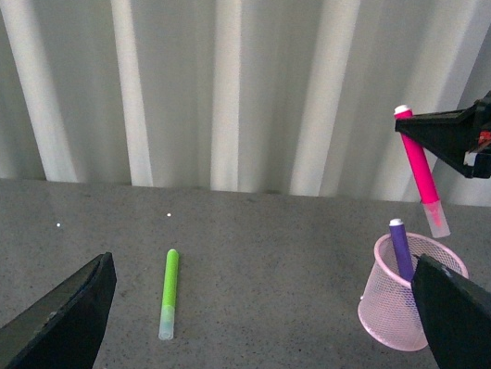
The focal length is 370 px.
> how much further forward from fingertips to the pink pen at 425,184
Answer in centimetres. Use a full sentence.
Projected onto the approach axis, the distance from the fingertips to the pink pen at 425,184 comes to 20.6 cm.
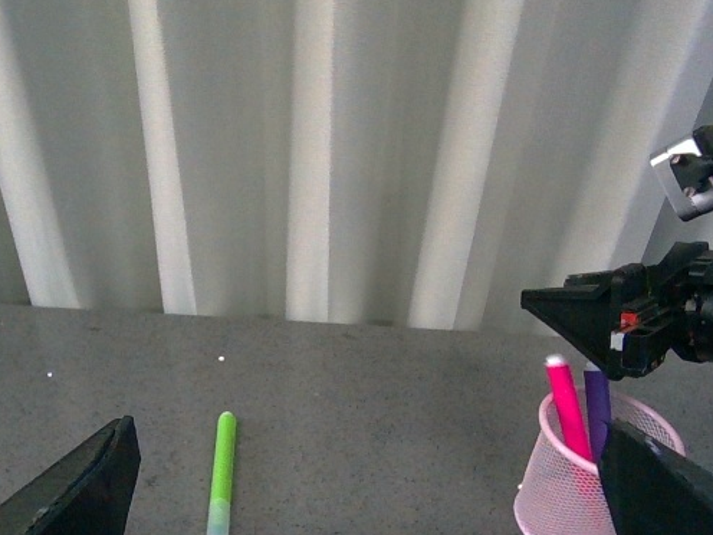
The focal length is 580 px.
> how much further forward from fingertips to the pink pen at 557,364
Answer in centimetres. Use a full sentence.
Projected onto the approach axis, the distance from the fingertips to the pink pen at 557,364 comes to 22.6 cm.
